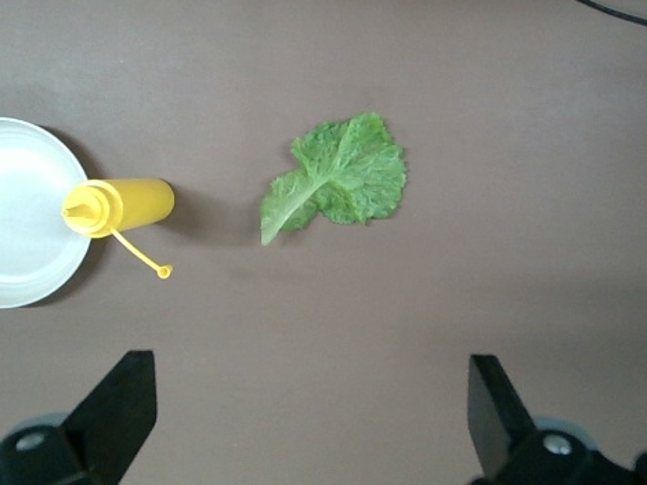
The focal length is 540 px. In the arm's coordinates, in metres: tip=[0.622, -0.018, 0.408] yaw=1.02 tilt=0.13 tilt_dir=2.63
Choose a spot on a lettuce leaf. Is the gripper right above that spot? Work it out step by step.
Lettuce leaf: at (350, 177)
Where the gripper would land: (340, 233)
Error right in the image ≈ 0.011 m
Error up in the image ≈ 0.060 m
Image right, in the arm's axes = (cos(yaw), sin(yaw)) = (cos(1.02), sin(1.02)) = (0.523, 0.852)
Image up, in the arm's axes = (-sin(yaw), cos(yaw)) = (-0.852, 0.523)
Move = error right · image right + error up · image up = 0.011 · (0.523, 0.852) + 0.060 · (-0.852, 0.523) = (-0.045, 0.041) m
New position = tip + move = (0.622, -0.018) + (-0.045, 0.041) = (0.577, 0.023) m
Distance to move = √((-0.045)² + 0.041²) = 0.061 m
Lined up (within 0.02 m)? 0.061 ≥ 0.02, so no
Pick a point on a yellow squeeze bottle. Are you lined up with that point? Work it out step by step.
Yellow squeeze bottle: at (101, 207)
Where the gripper would land: (340, 233)
Error right in the image ≈ -0.186 m
Error up in the image ≈ 0.037 m
Image right, in the arm's axes = (cos(yaw), sin(yaw)) = (cos(1.02), sin(1.02)) = (0.523, 0.852)
Image up, in the arm's axes = (-sin(yaw), cos(yaw)) = (-0.852, 0.523)
Move = error right · image right + error up · image up = -0.186 · (0.523, 0.852) + 0.037 · (-0.852, 0.523) = (-0.129, -0.139) m
New position = tip + move = (0.622, -0.018) + (-0.129, -0.139) = (0.493, -0.157) m
Distance to move = √((-0.129)² + (-0.139)²) = 0.190 m
Lined up (within 0.02 m)? 0.190 ≥ 0.02, so no
